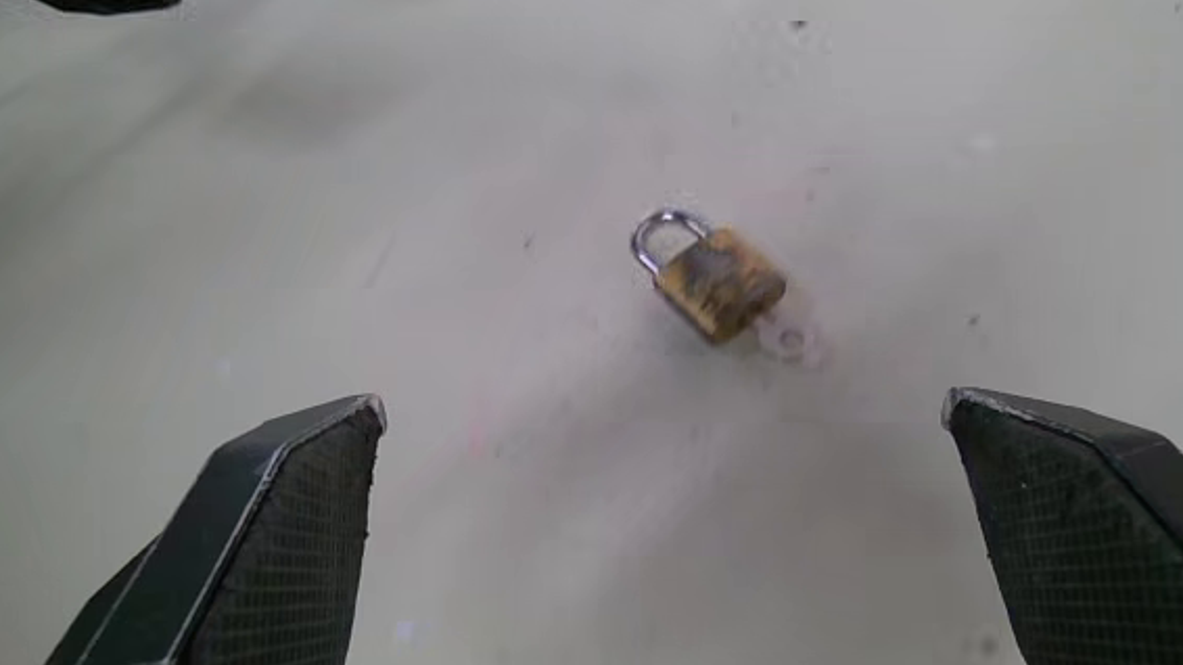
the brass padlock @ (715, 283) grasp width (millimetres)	23
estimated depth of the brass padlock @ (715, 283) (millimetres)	195
